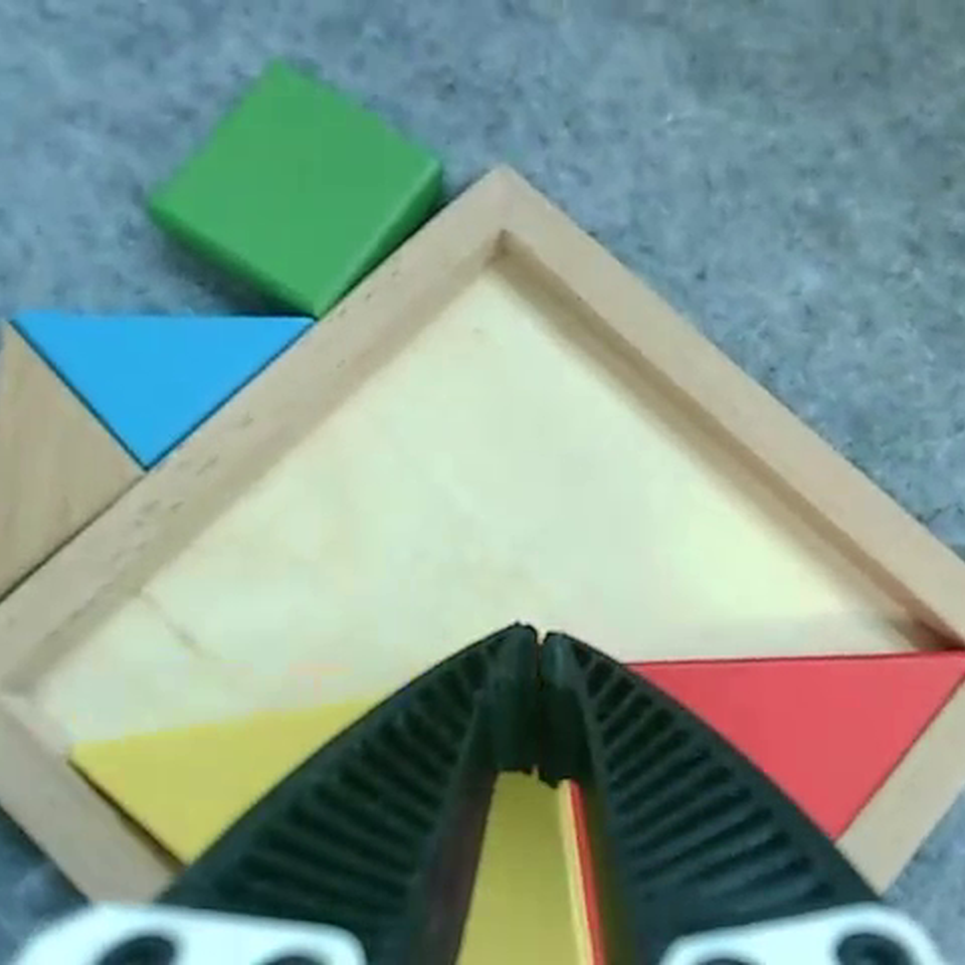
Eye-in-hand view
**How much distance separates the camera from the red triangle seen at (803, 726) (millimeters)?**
131 millimeters.

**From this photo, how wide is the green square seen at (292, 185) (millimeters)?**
35 millimeters.

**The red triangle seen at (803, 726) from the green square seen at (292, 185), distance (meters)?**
0.115 meters.

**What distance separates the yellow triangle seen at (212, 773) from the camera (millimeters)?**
124 millimeters.

